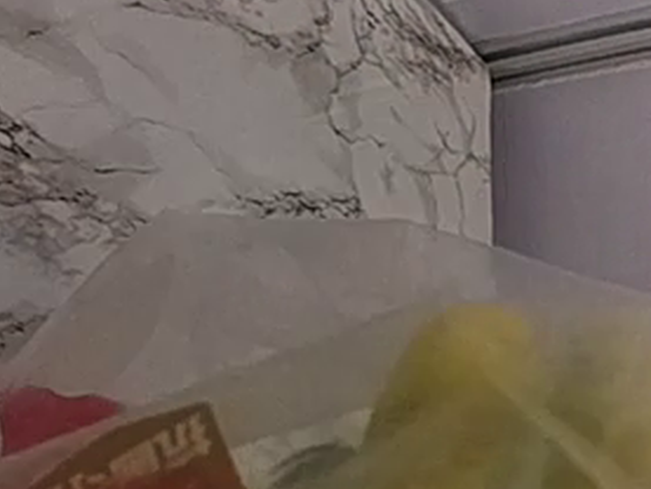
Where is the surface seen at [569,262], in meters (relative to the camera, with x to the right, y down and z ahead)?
(0.180, 0.012, 0.568)

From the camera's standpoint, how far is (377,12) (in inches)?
18.11

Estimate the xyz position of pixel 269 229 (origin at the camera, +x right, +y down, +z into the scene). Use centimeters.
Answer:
(-2.4, -0.7, 34.1)

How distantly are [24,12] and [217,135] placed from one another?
10.2cm

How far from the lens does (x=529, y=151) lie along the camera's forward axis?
2.009ft

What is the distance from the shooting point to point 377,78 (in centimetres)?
45.0

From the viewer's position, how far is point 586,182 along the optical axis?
0.579 metres

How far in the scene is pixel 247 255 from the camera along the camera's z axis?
322mm

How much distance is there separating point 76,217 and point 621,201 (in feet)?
1.397

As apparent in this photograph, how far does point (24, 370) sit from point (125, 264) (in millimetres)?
56

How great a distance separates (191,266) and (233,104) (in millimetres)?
80

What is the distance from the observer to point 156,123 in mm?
300

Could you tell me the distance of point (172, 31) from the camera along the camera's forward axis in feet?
1.027

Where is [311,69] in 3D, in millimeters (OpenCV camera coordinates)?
(-9, -88, 395)

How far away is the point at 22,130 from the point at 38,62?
25 mm

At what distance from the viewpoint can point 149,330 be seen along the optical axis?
27.4cm

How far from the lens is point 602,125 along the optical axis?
585 mm

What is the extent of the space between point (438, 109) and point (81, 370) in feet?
1.090
